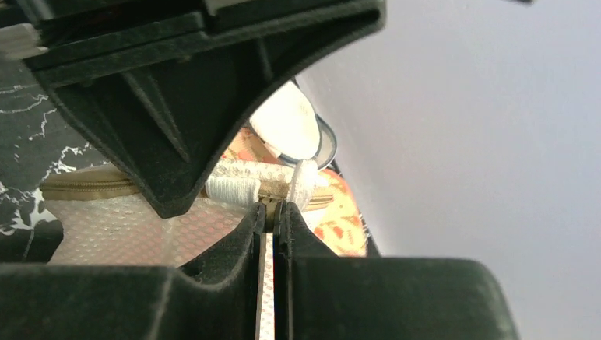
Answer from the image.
Does the camera see pixel (600, 50) from a shorter distance than pixel (207, 25)? no
Who's closer to the camera, pixel (432, 60) or pixel (65, 43)? pixel (65, 43)
is pixel (304, 183) more distant from the lens than pixel (78, 85) yes
What depth does the camera see pixel (309, 24) at? Round it. roughly 10 centimetres
What's the straight distance from pixel (432, 60) over to pixel (600, 50)? Round it. roughly 21 centimetres
